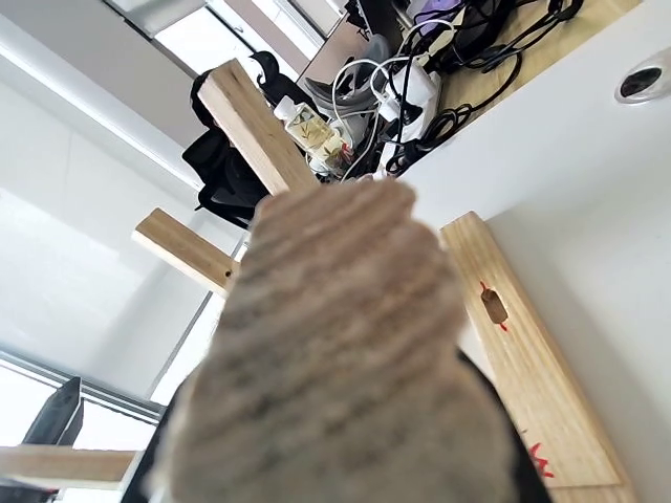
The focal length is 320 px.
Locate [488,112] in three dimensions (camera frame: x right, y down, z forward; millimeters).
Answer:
(188, -195, 393)

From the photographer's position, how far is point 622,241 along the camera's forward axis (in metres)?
0.193

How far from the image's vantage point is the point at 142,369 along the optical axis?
145.0 centimetres

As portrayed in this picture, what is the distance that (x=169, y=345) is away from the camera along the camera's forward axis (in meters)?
1.553

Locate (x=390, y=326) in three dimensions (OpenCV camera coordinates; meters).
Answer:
(0.011, 0.012, 0.065)

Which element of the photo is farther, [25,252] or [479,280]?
[25,252]

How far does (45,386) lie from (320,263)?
5.679 ft

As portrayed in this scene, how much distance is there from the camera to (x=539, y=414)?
0.156 m

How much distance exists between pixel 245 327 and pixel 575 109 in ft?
1.162

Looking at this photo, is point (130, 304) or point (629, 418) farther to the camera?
point (130, 304)

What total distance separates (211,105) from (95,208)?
1781 millimetres

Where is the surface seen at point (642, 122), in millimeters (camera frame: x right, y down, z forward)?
(221, -107, 225)

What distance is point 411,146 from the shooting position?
470 mm

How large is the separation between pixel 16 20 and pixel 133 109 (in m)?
0.591

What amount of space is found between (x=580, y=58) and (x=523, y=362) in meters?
0.331

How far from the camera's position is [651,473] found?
0.131m

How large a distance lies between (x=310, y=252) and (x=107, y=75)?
2.100 meters

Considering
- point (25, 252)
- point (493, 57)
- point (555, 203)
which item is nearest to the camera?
point (555, 203)

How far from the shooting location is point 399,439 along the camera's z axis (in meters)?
0.055

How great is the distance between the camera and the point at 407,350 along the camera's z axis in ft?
0.207

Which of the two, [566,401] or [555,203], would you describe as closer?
[566,401]

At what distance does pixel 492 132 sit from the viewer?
0.363 metres

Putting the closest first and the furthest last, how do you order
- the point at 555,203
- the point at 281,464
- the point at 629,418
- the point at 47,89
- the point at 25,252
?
the point at 281,464
the point at 629,418
the point at 555,203
the point at 25,252
the point at 47,89
